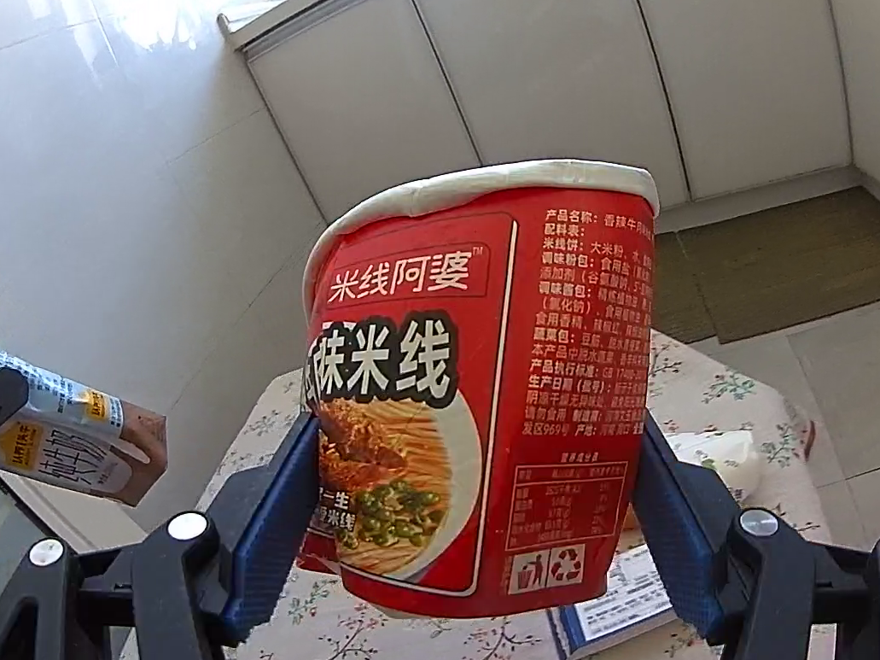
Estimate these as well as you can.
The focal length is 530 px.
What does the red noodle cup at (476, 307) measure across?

6.6 centimetres.

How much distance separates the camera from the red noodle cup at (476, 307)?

9.0 centimetres.

